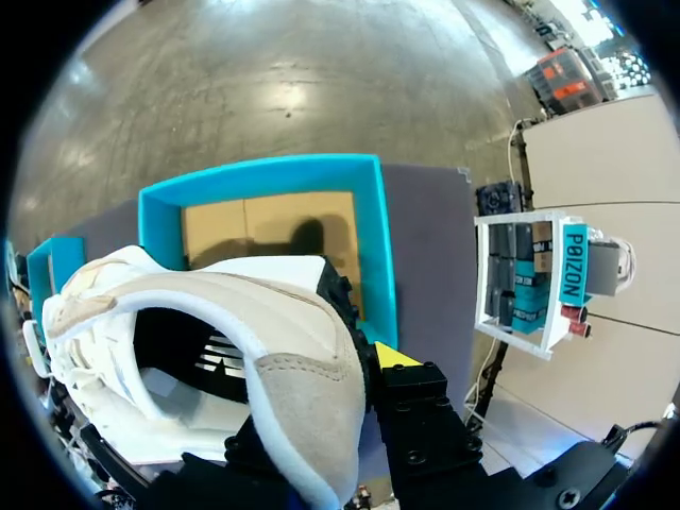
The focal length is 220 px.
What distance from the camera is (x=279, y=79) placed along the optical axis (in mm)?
1047

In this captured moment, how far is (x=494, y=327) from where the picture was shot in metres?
1.269

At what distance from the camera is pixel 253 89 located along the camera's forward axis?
100.9 centimetres

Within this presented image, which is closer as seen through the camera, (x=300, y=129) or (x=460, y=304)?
(x=460, y=304)

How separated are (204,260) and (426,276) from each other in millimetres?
473

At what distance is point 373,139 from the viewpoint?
1.234 meters

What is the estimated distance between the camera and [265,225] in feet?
1.279

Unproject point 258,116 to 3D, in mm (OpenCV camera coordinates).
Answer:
(-576, -867, 1042)

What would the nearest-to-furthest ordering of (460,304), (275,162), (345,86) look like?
(275,162) → (460,304) → (345,86)

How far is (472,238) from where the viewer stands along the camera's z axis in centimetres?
52.2

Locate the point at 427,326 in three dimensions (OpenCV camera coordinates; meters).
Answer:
(0.174, 0.157, 0.501)

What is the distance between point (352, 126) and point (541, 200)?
1.742m

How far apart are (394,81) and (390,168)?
140.7cm

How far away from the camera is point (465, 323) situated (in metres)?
0.537

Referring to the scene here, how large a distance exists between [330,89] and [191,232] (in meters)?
1.335

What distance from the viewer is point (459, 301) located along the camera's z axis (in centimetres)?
52.3

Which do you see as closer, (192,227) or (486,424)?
(192,227)

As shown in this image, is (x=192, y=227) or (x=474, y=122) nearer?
(x=192, y=227)

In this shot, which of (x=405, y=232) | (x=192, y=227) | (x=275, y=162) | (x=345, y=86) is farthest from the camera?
(x=345, y=86)

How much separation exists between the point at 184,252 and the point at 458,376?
768mm

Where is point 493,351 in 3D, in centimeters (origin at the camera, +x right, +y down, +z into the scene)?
(127.1, 82.6, 164.8)

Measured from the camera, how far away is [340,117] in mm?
1172

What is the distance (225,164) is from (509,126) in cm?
253.8
